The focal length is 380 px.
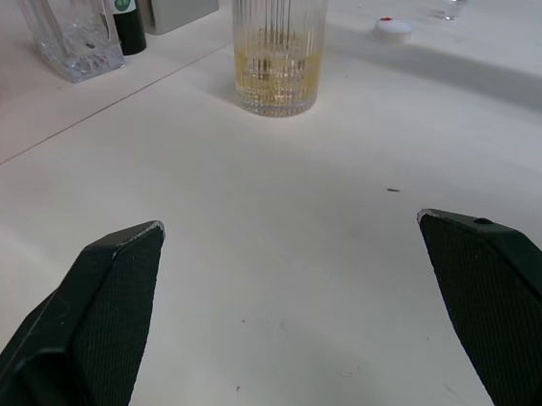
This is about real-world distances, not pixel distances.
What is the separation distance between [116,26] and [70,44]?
0.057 meters

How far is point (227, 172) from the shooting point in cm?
25.7

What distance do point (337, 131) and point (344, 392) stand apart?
0.191 meters

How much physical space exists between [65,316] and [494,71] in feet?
1.350

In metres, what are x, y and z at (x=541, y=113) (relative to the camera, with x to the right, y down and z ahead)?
(0.219, -0.073, 0.309)

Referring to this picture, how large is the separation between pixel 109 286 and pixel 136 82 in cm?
31.8

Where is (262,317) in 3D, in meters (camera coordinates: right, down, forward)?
(-0.004, 0.054, 0.180)

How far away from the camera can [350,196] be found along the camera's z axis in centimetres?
23.9

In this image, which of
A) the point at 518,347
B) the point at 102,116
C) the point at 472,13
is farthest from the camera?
the point at 472,13

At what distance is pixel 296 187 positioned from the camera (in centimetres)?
24.6

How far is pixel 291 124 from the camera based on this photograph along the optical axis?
0.299 metres

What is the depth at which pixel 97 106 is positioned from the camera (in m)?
0.314

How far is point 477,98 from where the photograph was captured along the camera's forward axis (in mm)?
325

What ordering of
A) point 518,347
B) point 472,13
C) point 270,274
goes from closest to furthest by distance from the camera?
1. point 518,347
2. point 270,274
3. point 472,13

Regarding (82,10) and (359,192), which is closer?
(359,192)

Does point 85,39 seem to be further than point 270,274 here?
Yes

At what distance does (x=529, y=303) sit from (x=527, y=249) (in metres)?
0.012

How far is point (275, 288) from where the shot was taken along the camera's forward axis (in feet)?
0.629

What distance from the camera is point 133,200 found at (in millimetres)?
235

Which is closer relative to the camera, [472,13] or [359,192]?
[359,192]

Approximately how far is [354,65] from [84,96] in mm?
252

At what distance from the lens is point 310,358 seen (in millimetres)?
166

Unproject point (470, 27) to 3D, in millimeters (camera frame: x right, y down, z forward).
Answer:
(229, -202, 434)
